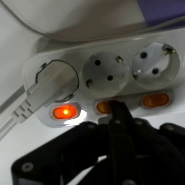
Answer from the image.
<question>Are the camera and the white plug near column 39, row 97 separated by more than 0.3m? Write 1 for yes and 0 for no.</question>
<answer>0</answer>
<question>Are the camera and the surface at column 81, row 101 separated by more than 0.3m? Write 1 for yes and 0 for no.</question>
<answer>0</answer>
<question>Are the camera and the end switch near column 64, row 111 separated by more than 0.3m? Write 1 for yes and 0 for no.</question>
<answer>0</answer>
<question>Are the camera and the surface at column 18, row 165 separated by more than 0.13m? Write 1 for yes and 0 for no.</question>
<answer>0</answer>
